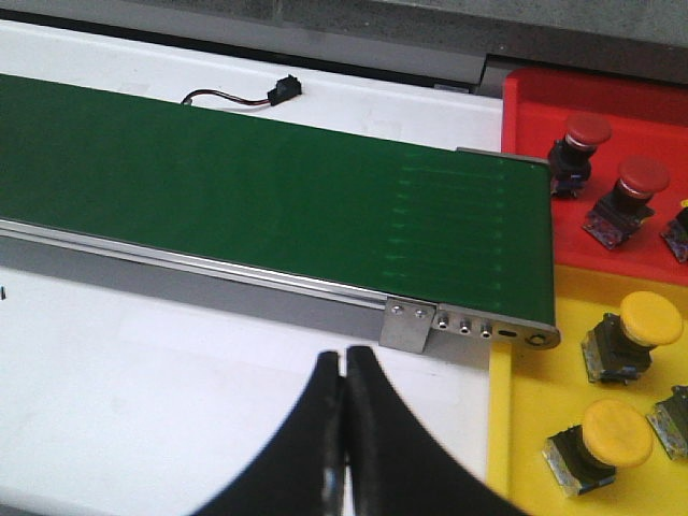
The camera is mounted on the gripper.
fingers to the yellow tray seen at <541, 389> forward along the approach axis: 9.1 inches.
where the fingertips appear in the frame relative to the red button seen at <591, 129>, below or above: Below.
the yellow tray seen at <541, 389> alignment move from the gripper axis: 5.6 inches right, 6.4 inches down.
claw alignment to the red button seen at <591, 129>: 8.0 inches right, 0.2 inches up.
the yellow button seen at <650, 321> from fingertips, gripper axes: 7.5 inches right, 3.7 inches down, 8.0 inches forward.
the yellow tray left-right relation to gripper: Right.
